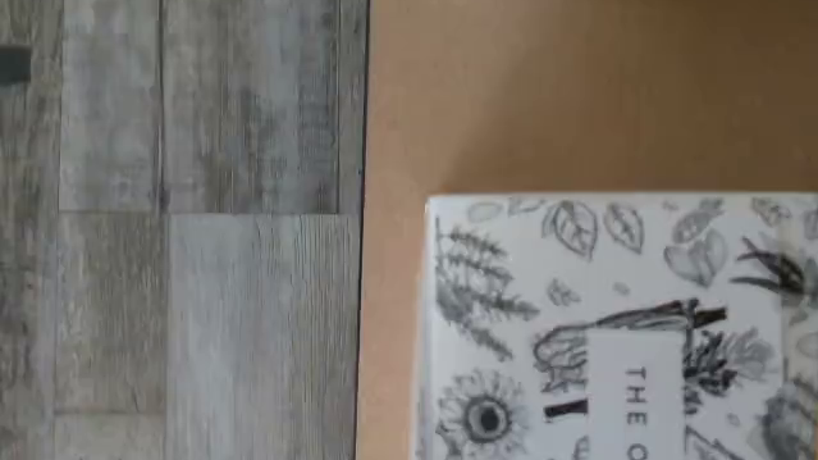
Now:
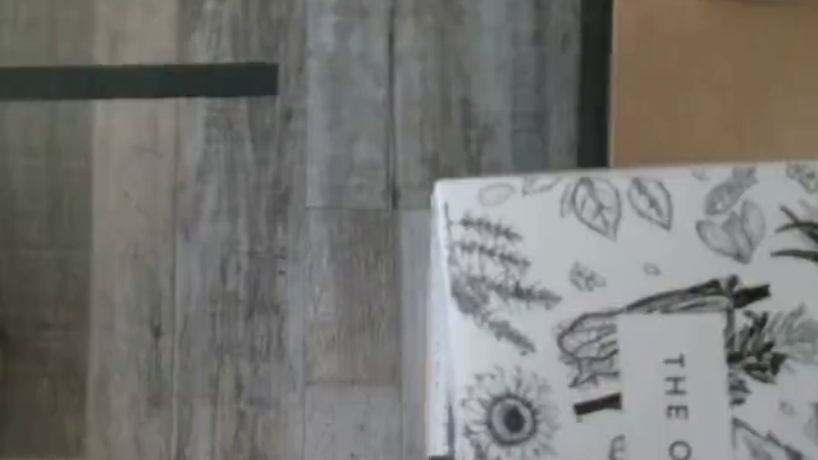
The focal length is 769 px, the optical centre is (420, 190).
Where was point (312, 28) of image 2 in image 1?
[70, 7]
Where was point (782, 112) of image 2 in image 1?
[556, 101]
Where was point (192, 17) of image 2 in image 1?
out of view
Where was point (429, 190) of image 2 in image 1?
[202, 191]
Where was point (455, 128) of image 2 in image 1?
[233, 122]
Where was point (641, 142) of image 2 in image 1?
[399, 135]
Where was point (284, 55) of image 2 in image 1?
[38, 38]
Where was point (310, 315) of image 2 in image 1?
[62, 334]
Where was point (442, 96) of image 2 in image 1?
[218, 85]
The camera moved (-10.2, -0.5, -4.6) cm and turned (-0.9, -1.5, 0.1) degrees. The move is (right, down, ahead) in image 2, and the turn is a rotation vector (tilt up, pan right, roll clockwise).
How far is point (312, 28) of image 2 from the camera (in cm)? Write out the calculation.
Same point in image 1: (70, 7)
Lens distortion: small
Without the rotation = (70, 7) rotated by (0.9, 1.5, -0.1) degrees = (92, -3)
Parallax in x = 92 - 312 = -220 px
Pixels from centre = 92 - 420 = -328 px
Depth = (focal length × move right - pixels from centre × move ahead) / parallax = (769 × (-10.2) - (-328) × (-4.6)) / (-220) = (-7843.8 - 1508.8) / (-220) = -9352.6 / (-220) = 42.5 cm
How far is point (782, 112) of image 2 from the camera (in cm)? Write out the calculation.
Same point in image 1: (556, 101)
Lens distortion: small
Without the rotation = (556, 101) rotated by (0.9, 1.5, -0.1) degrees = (577, 88)
Parallax in x = 577 - 782 = -205 px
Pixels from centre = 577 - 420 = 157 px
Depth = (focal length × move right - pixels from centre × move ahead) / parallax = (769 × (-10.2) - 157 × (-4.6)) / (-205) = (-7843.8 - (-722.2)) / (-205) = -7121.6 / (-205) = 34.7 cm
